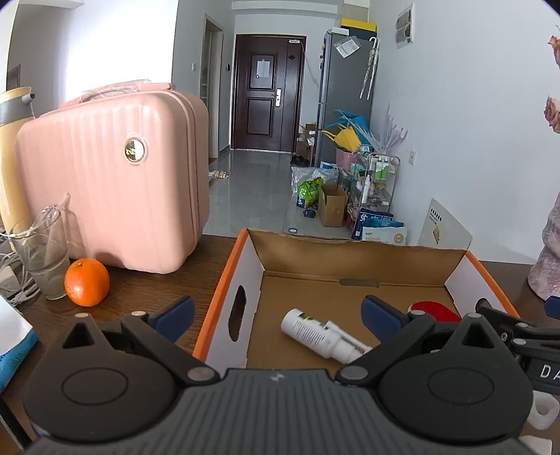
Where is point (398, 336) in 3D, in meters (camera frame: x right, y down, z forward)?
(0.040, 0.034, 0.076)

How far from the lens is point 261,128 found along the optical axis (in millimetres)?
4252

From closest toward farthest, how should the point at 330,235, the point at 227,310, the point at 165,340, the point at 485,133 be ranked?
the point at 165,340 < the point at 227,310 < the point at 485,133 < the point at 330,235

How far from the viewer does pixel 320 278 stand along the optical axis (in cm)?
35.1

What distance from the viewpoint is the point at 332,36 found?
208.9cm

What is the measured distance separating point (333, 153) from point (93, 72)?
2.831 meters

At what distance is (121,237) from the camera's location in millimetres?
291

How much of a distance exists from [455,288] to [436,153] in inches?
46.76

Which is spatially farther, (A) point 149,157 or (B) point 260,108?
(B) point 260,108

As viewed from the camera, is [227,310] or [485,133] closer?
[227,310]

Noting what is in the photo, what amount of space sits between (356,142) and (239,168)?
1.799m

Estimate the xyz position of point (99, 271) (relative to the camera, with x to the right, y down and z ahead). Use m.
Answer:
(-0.220, 0.047, 0.267)

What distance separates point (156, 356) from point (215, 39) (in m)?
4.116

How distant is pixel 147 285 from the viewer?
31.2 centimetres

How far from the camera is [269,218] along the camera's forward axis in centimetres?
226.7

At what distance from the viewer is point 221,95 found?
3485mm

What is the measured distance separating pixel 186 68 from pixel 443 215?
267.6 centimetres

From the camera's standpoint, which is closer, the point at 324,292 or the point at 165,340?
the point at 165,340

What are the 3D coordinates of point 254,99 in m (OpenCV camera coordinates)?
(-0.400, -2.252, 4.006)

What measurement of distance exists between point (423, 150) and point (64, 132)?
164.6 centimetres

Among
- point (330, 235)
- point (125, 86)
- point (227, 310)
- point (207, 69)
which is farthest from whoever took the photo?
point (207, 69)

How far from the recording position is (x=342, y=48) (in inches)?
84.40

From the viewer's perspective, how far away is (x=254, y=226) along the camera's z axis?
2129mm
